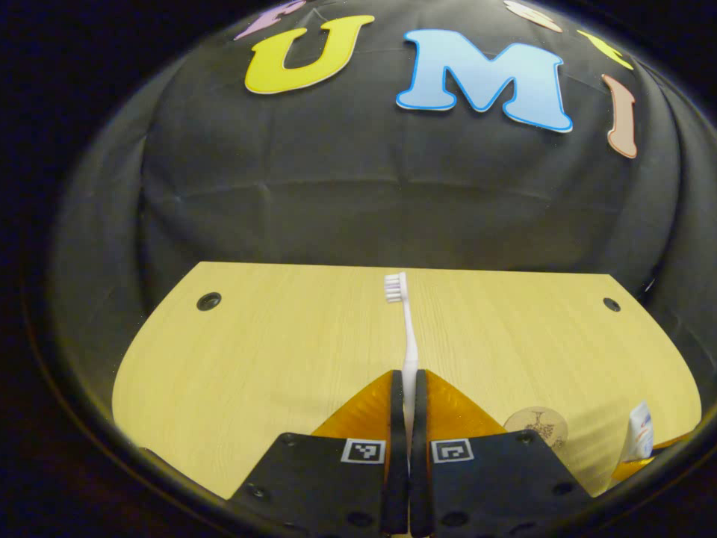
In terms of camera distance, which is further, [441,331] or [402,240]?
[402,240]

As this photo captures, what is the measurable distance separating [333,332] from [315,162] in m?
0.400

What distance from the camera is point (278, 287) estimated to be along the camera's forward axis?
1.485ft

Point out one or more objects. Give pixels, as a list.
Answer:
- toothbrush [411, 355]
- coaster [536, 427]

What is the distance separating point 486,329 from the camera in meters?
0.336

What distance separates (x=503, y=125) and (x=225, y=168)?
26.56 inches

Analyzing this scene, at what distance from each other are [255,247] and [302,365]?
1.362 feet

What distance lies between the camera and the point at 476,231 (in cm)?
48.1

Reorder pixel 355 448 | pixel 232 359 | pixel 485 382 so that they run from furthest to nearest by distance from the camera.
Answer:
pixel 232 359 → pixel 485 382 → pixel 355 448

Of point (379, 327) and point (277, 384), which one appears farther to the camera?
point (379, 327)

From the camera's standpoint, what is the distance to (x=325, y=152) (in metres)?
0.462

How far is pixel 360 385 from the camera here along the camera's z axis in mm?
266

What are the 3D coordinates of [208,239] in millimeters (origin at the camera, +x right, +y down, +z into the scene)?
(-461, -99, 605)

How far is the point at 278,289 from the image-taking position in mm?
446

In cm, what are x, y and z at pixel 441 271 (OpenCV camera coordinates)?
(18.3, 0.6, 49.7)

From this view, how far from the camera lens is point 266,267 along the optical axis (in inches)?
20.42

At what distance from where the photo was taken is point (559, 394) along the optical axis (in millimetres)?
195

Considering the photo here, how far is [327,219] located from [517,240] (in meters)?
0.452
